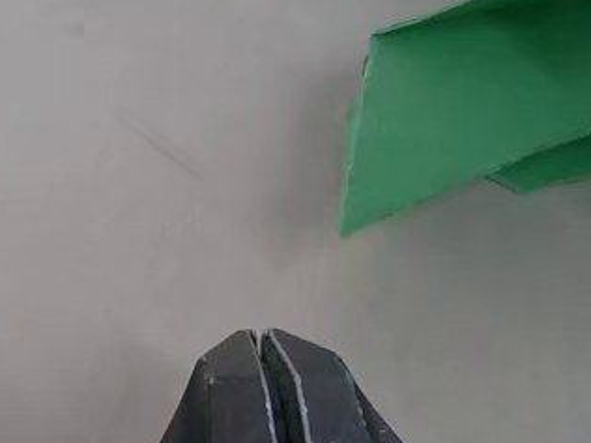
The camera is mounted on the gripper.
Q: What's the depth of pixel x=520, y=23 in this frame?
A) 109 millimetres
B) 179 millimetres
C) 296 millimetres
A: B
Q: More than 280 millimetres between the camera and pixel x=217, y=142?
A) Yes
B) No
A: B
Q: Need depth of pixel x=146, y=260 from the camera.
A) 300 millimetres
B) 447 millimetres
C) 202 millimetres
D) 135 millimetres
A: D
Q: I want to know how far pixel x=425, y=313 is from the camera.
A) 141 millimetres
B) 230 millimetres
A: A
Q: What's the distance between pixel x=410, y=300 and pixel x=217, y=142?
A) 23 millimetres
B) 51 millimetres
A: B
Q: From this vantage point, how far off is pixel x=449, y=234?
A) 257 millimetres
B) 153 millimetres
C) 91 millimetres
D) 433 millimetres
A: B
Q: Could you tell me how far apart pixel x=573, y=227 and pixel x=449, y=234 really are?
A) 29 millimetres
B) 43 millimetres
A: A
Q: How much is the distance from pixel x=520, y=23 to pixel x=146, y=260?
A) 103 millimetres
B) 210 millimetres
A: A
